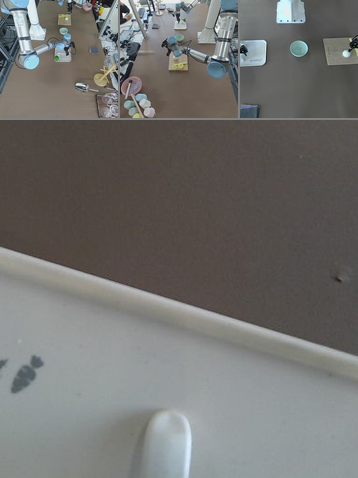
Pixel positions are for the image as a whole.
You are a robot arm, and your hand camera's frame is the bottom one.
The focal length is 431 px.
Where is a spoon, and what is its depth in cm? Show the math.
Pixel: (167, 456)
Edge pixels: (135, 455), (190, 463)
Apparent span = sqrt((190 - 135)**2 + (463 - 455)**2) = 56 px
Real span ~ 2.1 cm
Depth = focal length * real span / apparent span = 431 * 2.1 / 56 = 16.2 cm
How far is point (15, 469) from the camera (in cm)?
17.0
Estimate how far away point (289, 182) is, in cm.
16.9
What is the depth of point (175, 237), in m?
0.170
